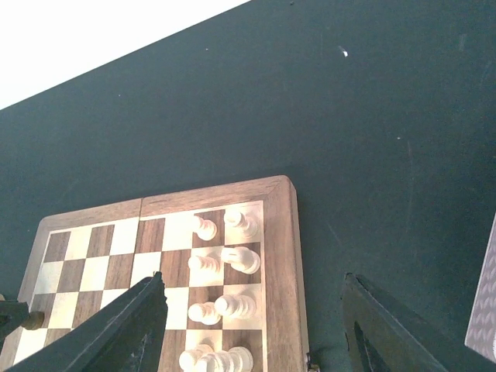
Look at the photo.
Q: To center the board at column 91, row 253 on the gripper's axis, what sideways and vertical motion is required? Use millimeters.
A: Left by 152mm; down by 112mm
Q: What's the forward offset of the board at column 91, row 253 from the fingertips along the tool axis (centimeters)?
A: ~15.8cm
